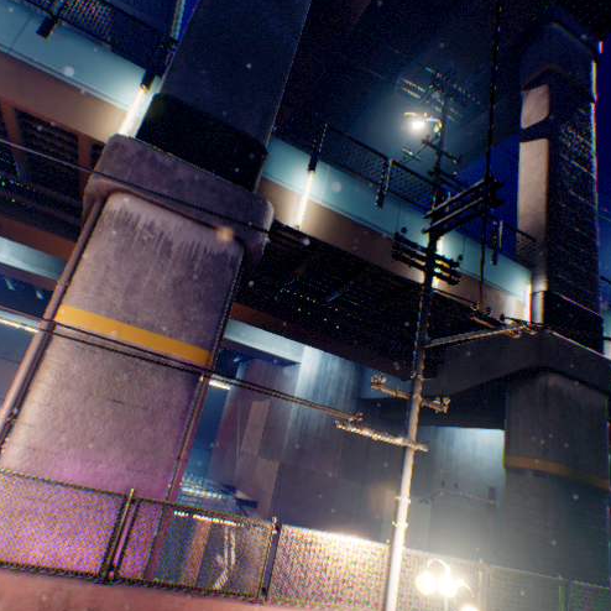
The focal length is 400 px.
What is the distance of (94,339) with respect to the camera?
763cm

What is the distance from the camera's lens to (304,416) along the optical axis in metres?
19.6

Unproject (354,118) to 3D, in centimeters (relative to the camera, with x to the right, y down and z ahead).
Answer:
(325, -1298, 2804)

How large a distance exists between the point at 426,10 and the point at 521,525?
76.7 feet

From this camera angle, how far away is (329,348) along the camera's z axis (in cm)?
1650

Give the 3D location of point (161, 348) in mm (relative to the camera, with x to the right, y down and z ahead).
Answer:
(-3075, 909, 8132)

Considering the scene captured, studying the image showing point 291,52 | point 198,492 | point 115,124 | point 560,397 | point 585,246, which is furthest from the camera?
point 198,492

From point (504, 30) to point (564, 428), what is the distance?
59.8ft

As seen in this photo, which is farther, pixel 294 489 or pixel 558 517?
pixel 294 489

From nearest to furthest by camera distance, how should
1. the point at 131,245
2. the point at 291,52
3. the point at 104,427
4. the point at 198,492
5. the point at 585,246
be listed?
the point at 104,427
the point at 131,245
the point at 291,52
the point at 585,246
the point at 198,492

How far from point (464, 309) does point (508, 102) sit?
45.8 ft

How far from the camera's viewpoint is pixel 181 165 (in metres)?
9.23

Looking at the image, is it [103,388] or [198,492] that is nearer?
[103,388]

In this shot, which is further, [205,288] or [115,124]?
[115,124]

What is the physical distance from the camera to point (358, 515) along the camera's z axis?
1972 cm

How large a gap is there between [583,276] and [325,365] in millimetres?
11416

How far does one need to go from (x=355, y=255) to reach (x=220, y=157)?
4785 millimetres

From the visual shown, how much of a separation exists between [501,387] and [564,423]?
2.17 metres

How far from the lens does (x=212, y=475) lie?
26.7 metres

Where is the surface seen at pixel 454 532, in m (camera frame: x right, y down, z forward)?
(7.98, 12.34, 22.11)

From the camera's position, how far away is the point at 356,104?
2698 centimetres

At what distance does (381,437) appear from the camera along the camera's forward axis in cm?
738

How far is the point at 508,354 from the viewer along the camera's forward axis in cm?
1432
